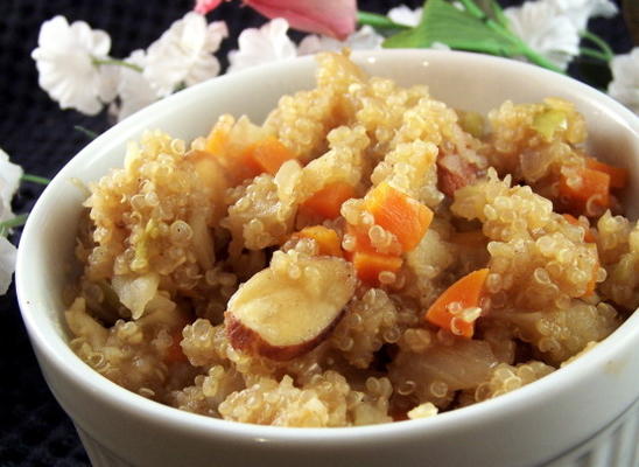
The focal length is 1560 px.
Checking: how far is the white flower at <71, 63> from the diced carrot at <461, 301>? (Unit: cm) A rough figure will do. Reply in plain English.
Straight-line distance, the white flower at <71, 63> to the diced carrot at <461, 301>: 13 centimetres.
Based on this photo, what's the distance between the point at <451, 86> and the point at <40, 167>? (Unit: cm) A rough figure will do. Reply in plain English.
Taking depth into account, the point at <451, 86> and the point at <40, 167> are 13 centimetres apart.
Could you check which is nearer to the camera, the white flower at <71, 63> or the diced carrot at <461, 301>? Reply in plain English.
The nearer to the camera, of the white flower at <71, 63> and the diced carrot at <461, 301>, is the diced carrot.
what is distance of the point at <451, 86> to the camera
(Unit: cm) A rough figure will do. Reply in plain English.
The point at <451, 86> lies at roughly 29 centimetres from the camera.
